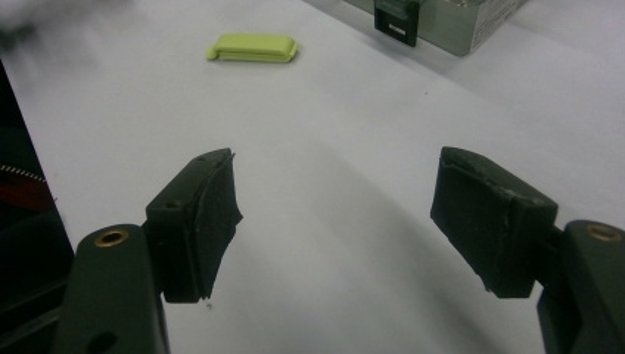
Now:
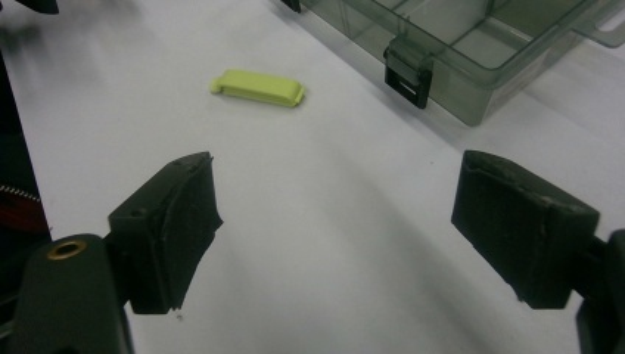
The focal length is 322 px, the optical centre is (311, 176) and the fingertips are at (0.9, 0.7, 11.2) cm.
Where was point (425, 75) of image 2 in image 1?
[412, 7]
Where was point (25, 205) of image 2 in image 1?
[26, 183]
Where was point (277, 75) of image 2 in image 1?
[270, 33]
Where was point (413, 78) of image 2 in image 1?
[401, 11]
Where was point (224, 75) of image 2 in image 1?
[219, 40]
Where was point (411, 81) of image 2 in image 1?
[400, 16]
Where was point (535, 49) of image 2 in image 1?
out of view
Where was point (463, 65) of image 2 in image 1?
out of view
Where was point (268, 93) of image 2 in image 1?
[263, 49]
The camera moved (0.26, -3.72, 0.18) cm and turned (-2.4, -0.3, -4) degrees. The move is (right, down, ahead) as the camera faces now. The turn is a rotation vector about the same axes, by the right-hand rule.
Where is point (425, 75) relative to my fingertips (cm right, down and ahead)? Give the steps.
In image 1: (412, 7)
Lens distortion: small
Corrected for the turn = (412, 7) rotated by (2.4, 0.3, 4) degrees = (429, -3)
Shift in y = -3 − 75 = -78 px
Pixels from centre = -3 − 176 = -179 px
Depth = (focal length × move down − pixels from centre × move ahead) / shift = (322 × (-3.72) − (-179) × 0.18) / (-78) = (-1197.84 − (-32.22)) / (-78) = -1165.62 / (-78) = 14.9 cm
Right of the camera = (x − centre x) × depth / focal length = (425 − 311) × 14.9 / 322 = 5.3 cm
Down from the camera = (y − centre y) × depth / focal length = (75 − 176) × 14.9 / 322 = -4.7 cm
Offset = (right, down, depth) − fingertips = (5.3, -4.7, 14.9) − (0.9, 0.7, 11.2) = (4.4, -5.4, 3.7) cm
Is that point where the fingertips would close? no
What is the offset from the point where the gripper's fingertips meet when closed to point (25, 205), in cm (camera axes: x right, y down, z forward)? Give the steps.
In image 1: (26, 183)
Lens distortion: small
Corrected for the turn = (26, 183) rotated by (2.4, 0.3, 4) degrees = (29, 150)
Shift in y = 150 − 205 = -55 px
Pixels from centre = 150 − 176 = -26 px
Depth = (focal length × move down − pixels from centre × move ahead) / shift = (322 × (-3.72) − (-26) × 0.18) / (-55) = (-1197.84 − (-4.68)) / (-55) = -1193.16 / (-55) = 21.7 cm
Right of the camera ≈ -19.5 cm
Down from the camera ≈ 2.0 cm
Offset = (right, down, depth) − fingertips = (-19.5, 2.0, 21.7) − (0.9, 0.7, 11.2) = (-20.4, 1.3, 10.5) cm
Is that point where the fingertips would close? no
